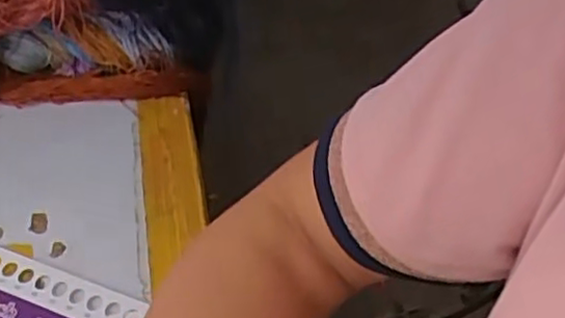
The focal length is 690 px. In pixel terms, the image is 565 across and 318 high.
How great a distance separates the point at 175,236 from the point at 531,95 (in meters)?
0.30

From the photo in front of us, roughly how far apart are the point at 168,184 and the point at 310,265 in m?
0.21

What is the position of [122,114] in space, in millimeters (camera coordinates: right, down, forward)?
(-140, -38, 586)

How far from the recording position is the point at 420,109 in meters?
0.29

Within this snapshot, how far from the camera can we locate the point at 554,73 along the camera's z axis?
24.1 cm

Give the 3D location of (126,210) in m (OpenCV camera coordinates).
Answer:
(-0.118, 0.039, 0.506)

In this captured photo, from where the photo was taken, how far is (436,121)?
280 millimetres

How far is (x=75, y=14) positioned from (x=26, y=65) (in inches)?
2.78

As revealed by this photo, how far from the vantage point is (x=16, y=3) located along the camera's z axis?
553 mm

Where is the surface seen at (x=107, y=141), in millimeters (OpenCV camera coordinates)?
(-145, -14, 556)

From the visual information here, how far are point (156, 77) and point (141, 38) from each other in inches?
1.48

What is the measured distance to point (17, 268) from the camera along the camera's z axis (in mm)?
453

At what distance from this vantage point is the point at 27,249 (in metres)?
0.47

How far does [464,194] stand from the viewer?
0.27 metres

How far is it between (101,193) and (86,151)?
49 millimetres

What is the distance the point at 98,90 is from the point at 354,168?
13.74 inches

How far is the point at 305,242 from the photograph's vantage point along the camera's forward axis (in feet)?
1.13

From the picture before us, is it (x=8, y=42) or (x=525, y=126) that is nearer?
(x=525, y=126)

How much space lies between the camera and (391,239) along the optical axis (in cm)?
30.0
